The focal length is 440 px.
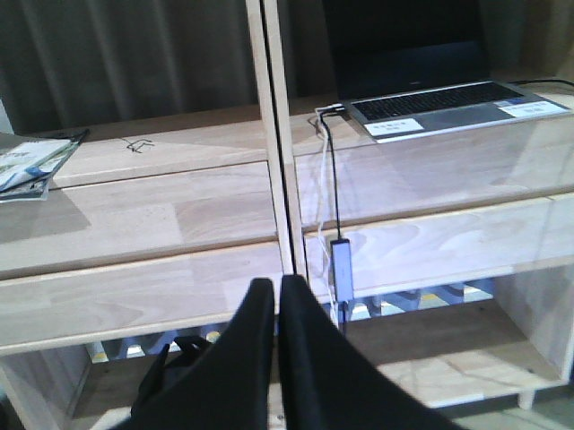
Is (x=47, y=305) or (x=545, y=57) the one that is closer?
(x=47, y=305)

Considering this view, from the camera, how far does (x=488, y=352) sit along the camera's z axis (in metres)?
1.128

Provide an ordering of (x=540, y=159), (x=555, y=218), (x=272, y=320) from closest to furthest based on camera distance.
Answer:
(x=272, y=320) < (x=540, y=159) < (x=555, y=218)

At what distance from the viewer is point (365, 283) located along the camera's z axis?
846 mm

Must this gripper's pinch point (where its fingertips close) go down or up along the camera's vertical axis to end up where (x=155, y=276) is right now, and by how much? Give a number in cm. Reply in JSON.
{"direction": "down", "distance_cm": 11.3}

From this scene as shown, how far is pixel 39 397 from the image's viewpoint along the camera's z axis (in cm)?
96.8

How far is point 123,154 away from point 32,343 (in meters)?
0.401

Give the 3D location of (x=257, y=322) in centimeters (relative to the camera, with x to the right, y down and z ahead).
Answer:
(-0.4, 2.6, 9.1)

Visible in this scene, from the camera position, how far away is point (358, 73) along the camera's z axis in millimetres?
872

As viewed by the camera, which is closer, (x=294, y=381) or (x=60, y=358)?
(x=294, y=381)

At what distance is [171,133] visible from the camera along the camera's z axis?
0.853 m

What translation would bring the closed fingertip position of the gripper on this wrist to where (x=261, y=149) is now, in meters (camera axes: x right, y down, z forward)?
(-0.024, -0.107, 0.595)

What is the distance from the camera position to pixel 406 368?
111.2 cm

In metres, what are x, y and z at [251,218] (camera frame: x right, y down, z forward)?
(-0.042, 0.037, 0.765)

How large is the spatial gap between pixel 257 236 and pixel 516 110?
0.469m

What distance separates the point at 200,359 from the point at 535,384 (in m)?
1.209

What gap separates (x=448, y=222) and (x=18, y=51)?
95.4cm

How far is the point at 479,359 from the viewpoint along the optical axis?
111.1 cm

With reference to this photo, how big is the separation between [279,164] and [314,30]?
16.68 inches

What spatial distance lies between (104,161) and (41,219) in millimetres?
135

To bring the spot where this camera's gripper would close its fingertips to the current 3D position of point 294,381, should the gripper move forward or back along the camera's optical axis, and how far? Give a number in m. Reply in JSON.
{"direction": "back", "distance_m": 0.041}

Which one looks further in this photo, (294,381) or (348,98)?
(348,98)

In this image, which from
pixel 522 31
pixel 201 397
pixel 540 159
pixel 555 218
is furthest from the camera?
pixel 522 31

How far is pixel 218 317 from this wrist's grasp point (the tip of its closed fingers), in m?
0.757

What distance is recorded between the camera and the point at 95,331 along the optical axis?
2.752 ft

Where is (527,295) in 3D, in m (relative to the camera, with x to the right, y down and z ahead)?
(0.634, 0.248, 1.127)

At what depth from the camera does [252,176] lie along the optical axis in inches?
28.84
